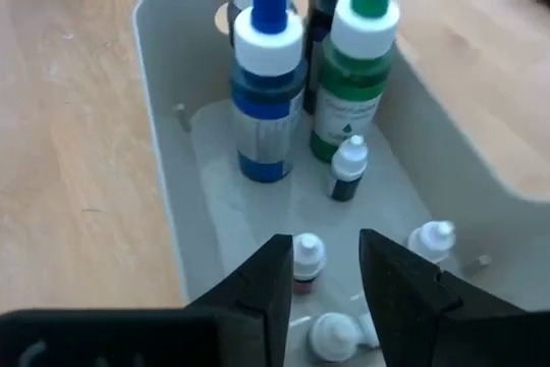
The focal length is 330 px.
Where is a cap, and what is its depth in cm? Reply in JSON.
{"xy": [367, 18], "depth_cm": 13.6}
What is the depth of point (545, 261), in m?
0.132
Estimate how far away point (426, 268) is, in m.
0.076
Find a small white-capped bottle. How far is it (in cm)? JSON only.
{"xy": [432, 239], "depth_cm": 14.5}
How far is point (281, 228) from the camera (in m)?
0.190
